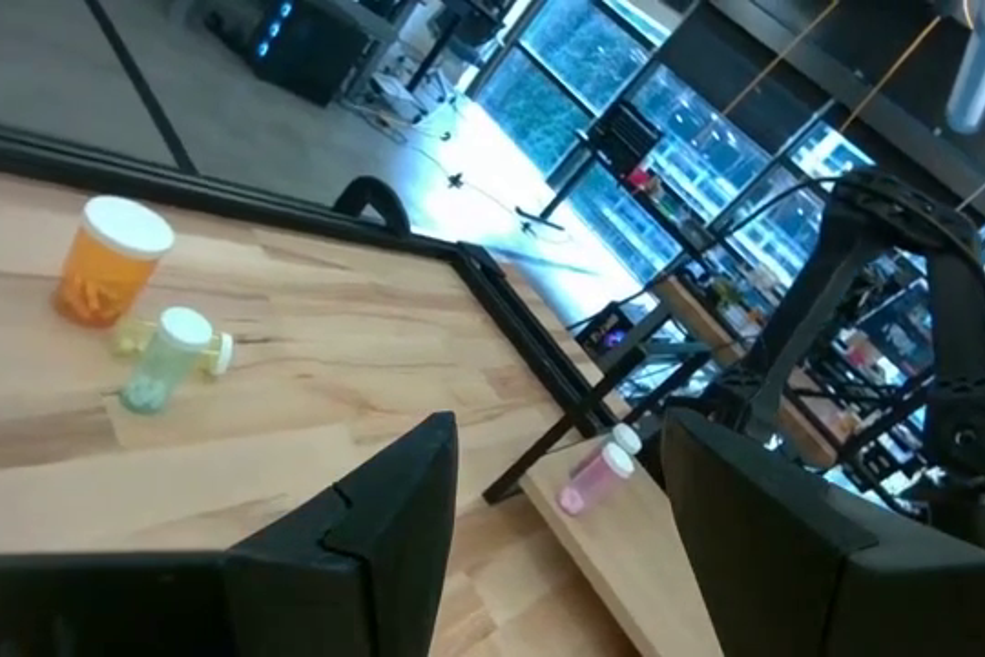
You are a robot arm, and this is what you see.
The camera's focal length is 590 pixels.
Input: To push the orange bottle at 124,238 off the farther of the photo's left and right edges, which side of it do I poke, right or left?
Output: Left.
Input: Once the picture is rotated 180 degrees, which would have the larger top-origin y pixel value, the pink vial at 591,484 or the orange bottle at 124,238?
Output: The orange bottle.
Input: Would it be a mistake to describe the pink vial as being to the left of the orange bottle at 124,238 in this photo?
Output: Yes.
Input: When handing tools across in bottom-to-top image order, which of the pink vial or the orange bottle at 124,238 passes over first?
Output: The pink vial.
